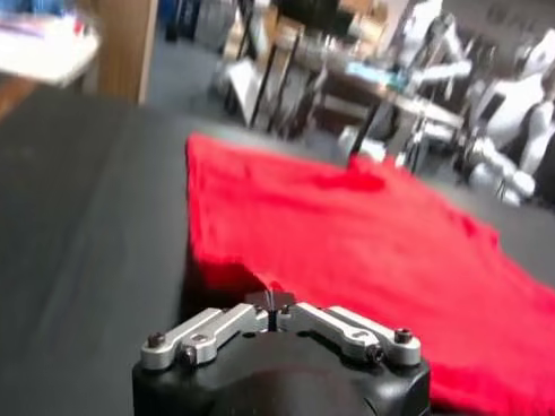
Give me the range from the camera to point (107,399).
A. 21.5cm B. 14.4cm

A.

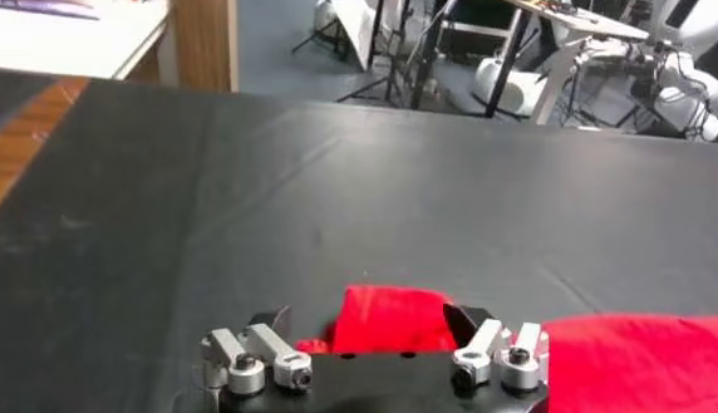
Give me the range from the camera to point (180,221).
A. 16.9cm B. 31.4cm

B.

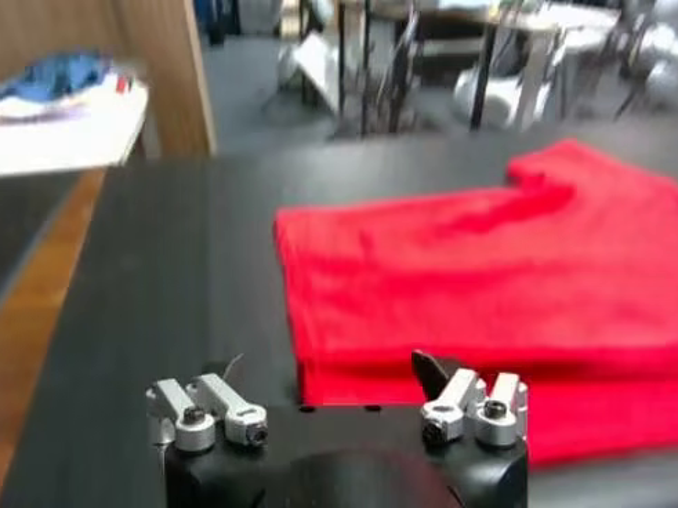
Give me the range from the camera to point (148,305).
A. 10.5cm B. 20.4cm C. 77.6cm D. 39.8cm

D.

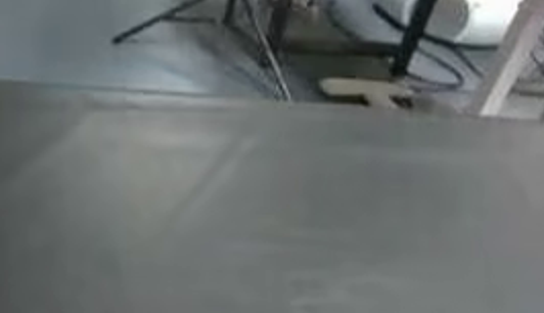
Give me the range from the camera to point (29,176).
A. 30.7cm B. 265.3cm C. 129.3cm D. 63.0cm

A.

